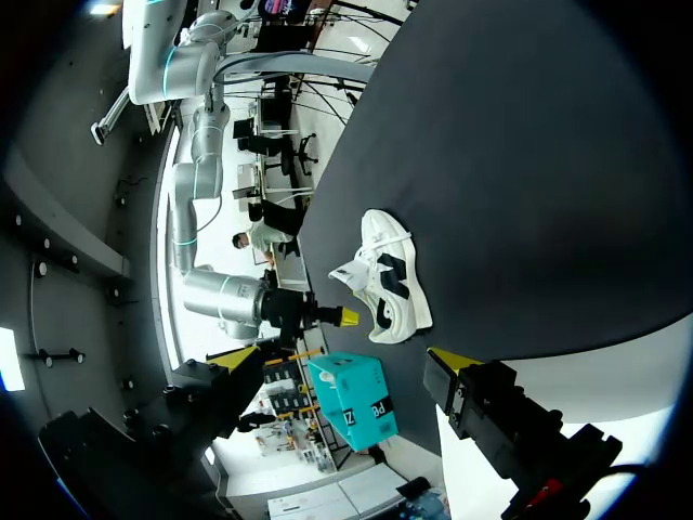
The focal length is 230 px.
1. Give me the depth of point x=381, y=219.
From where the picture was taken, point x=381, y=219 is about 463 mm away.
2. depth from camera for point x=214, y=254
The depth at point x=214, y=254 is 3219 mm.
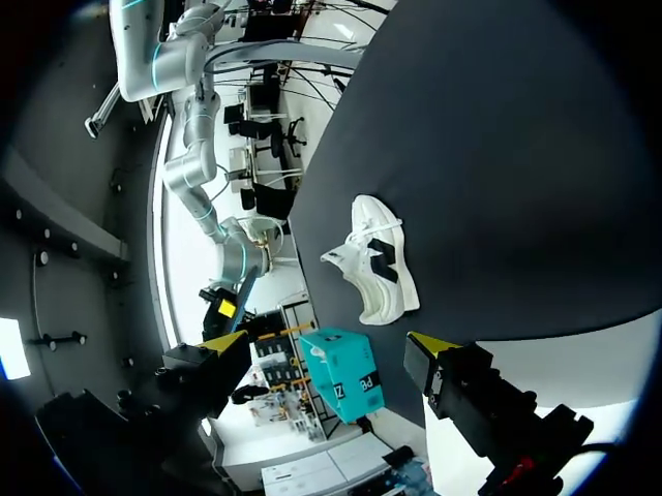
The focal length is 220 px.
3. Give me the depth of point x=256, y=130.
From where the picture was taken, point x=256, y=130 is about 2770 mm away.
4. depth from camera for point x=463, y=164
The depth at point x=463, y=164 is 269 mm.
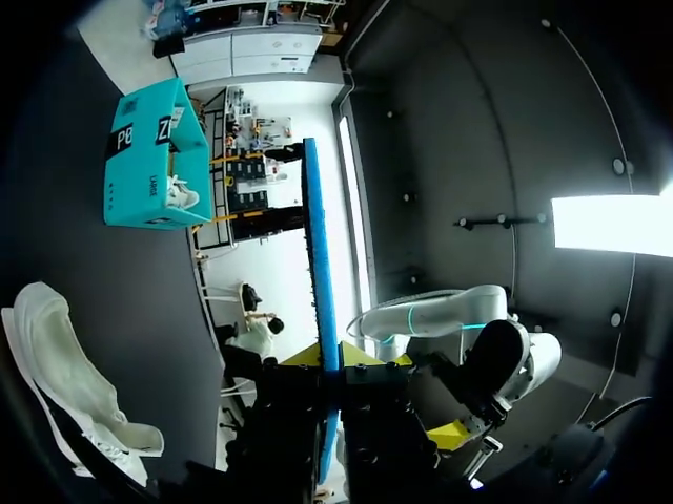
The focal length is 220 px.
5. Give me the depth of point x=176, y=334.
From where the picture was taken, point x=176, y=334 is about 507 mm away.
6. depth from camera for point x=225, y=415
The depth at point x=225, y=415 is 2305 mm.
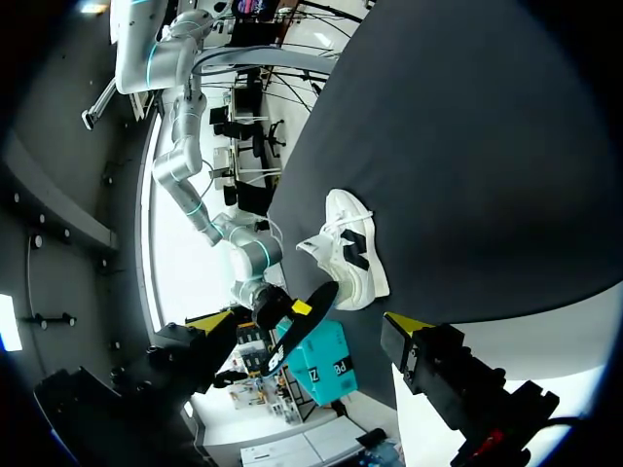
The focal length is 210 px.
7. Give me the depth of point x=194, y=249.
From where the picture was taken, point x=194, y=249 is about 3111 mm away.
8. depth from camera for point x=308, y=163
The depth at point x=308, y=163 is 695 mm.
